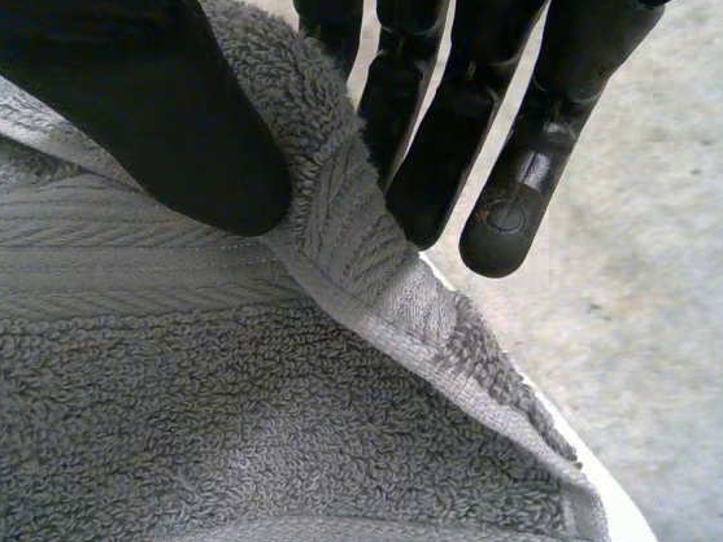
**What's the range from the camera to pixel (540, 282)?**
Roughly 22.8 inches.

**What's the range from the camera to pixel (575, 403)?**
Roughly 23.4 inches.

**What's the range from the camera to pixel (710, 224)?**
Roughly 20.2 inches.

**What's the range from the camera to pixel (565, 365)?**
Roughly 23.2 inches.

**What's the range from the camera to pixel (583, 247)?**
Roughly 21.9 inches.

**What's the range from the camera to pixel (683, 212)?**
Roughly 20.4 inches.

